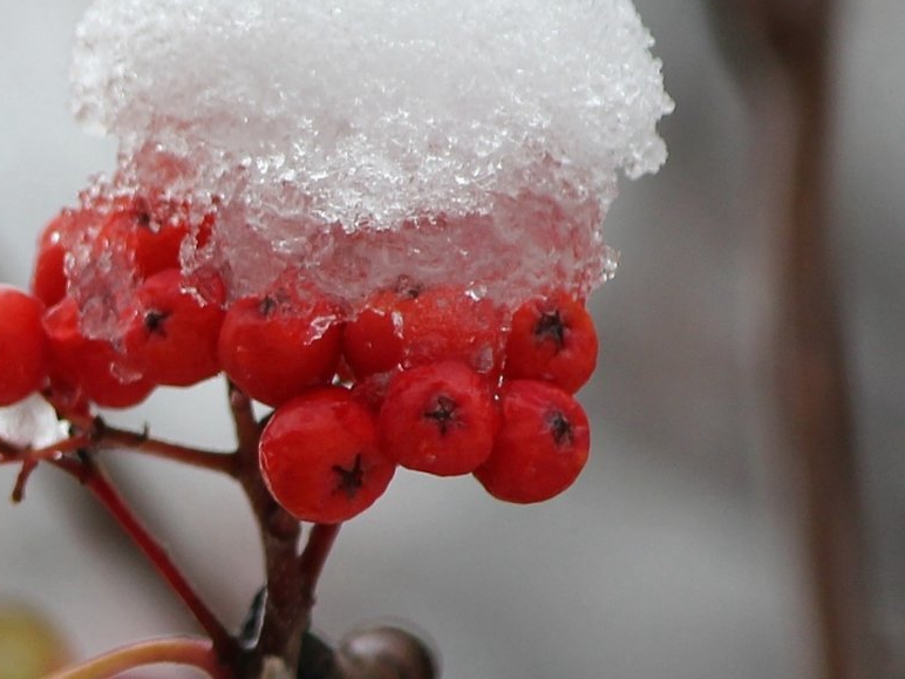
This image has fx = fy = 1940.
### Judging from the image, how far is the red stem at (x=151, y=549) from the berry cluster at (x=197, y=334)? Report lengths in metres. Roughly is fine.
Around 0.02 metres.

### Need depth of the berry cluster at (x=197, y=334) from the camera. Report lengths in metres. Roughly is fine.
Around 0.13 metres.

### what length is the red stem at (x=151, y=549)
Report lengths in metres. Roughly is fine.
Around 0.02 metres.

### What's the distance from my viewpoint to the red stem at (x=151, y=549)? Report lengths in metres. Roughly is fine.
Around 0.14 metres.

